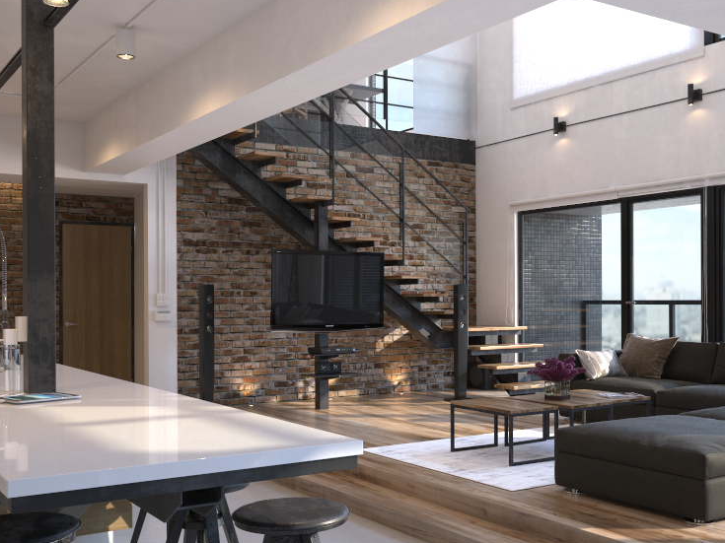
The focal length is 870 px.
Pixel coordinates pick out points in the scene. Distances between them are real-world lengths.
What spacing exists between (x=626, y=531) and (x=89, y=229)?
7.50 meters

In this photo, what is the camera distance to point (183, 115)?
5906 mm

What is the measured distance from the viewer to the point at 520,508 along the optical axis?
4.33 m

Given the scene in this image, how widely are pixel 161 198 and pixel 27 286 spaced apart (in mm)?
5164

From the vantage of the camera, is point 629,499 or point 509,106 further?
point 509,106

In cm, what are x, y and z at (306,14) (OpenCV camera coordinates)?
(-28, -128, 442)

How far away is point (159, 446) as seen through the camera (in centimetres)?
213

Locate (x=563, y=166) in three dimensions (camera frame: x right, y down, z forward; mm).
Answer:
(2132, -1118, 9190)

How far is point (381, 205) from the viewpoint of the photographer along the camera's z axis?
8615 millimetres

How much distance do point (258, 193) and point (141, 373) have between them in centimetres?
274

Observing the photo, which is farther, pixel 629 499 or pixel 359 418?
pixel 359 418

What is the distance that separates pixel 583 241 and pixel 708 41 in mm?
2323

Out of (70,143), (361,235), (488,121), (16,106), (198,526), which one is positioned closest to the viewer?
(198,526)

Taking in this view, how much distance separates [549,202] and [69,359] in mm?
5482

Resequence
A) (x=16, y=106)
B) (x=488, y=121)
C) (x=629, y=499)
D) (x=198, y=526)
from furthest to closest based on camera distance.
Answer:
(x=488, y=121)
(x=16, y=106)
(x=629, y=499)
(x=198, y=526)

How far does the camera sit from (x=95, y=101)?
7234mm

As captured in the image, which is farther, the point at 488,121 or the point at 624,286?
the point at 488,121

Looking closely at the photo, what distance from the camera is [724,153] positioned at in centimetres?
749

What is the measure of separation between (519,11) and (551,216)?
6.08 m

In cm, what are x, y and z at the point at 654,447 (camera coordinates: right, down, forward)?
(141, 85, 413)

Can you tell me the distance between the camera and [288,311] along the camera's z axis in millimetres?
8088

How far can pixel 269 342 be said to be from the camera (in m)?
9.02

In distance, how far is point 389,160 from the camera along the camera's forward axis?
8677mm
